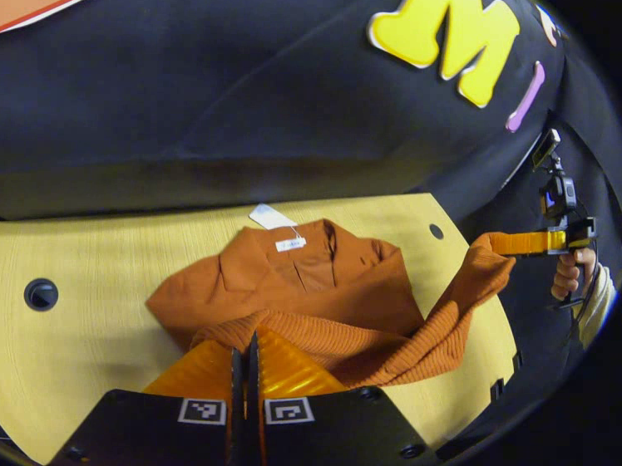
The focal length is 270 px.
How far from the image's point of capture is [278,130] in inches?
10.07

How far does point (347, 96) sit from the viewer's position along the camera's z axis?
0.785ft

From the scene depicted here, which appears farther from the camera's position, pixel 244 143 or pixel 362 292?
pixel 362 292

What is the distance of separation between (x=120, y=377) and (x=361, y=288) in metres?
0.365

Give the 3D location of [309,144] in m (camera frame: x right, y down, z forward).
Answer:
(0.002, -0.117, 0.300)

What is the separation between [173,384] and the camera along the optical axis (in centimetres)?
7.4

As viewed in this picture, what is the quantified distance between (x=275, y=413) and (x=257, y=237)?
13.70 inches

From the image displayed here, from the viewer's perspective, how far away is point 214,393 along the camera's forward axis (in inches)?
2.91

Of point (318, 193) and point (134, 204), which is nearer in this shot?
point (134, 204)

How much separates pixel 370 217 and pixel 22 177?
0.596m

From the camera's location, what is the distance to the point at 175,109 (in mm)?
177

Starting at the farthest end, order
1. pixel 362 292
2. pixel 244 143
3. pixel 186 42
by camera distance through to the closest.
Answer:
pixel 362 292 → pixel 244 143 → pixel 186 42

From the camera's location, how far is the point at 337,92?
229 millimetres

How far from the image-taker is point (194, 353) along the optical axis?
10.0cm

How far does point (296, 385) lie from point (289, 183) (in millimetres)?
344

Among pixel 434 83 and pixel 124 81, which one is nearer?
pixel 124 81

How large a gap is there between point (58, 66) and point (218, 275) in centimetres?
31.6

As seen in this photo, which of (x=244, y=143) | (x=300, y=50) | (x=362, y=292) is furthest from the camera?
(x=362, y=292)

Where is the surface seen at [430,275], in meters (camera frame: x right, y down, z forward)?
(0.260, 0.103, 0.527)

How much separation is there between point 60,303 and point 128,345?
0.114m

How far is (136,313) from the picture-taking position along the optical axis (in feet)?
0.858

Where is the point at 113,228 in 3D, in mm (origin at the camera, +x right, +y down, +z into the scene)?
(-286, -3, 313)

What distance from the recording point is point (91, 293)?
0.245 metres
